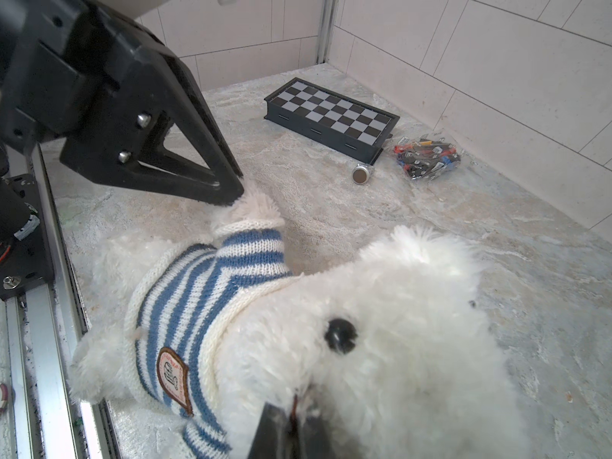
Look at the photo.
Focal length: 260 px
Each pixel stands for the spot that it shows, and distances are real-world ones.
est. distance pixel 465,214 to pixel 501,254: 8 cm
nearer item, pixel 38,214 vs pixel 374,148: Pixel 38,214
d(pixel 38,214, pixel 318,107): 49 cm
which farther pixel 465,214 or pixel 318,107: Pixel 318,107
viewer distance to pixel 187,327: 13 cm
